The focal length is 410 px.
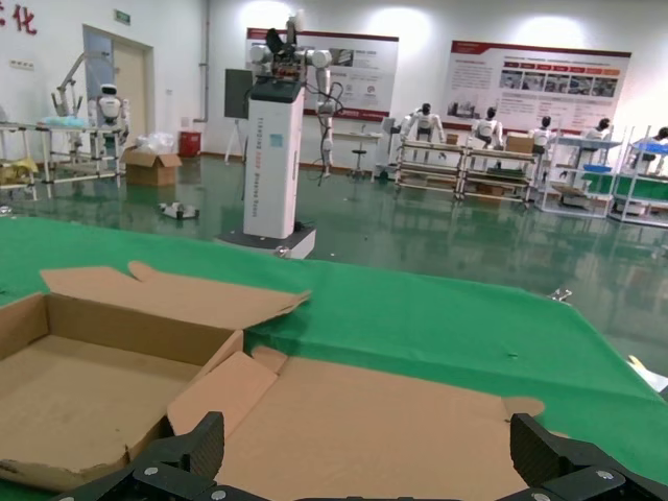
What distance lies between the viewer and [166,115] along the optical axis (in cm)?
653.9

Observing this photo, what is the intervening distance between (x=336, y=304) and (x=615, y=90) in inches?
281.18

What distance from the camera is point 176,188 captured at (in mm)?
5054

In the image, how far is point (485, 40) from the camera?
6106 mm

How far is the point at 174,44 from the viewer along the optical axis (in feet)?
21.079

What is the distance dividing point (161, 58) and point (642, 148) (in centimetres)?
694.7

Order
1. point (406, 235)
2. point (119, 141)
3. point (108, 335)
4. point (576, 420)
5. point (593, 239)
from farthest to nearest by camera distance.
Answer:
point (119, 141) → point (593, 239) → point (406, 235) → point (108, 335) → point (576, 420)

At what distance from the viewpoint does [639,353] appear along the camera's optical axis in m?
2.305

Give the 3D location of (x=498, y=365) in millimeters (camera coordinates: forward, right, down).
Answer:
(510, 203, 141)

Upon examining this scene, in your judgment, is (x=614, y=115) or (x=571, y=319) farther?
(x=614, y=115)

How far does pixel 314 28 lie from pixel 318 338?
7.017m

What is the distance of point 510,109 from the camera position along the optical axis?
625.7 centimetres

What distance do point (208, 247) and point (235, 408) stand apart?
516 millimetres

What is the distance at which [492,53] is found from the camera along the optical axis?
612.6 cm

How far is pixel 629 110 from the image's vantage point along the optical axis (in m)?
5.955

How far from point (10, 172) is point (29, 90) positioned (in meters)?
1.563

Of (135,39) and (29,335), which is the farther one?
(135,39)

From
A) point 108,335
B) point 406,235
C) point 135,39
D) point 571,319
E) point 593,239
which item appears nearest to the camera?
point 108,335

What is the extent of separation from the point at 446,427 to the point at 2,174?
4.877 metres

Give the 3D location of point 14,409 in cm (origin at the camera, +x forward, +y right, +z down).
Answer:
(35.6, -28.4, 13.8)

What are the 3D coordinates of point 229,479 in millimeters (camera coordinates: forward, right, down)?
(267, -70, 149)

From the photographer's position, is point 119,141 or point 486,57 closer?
point 119,141

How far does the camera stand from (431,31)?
621.2cm
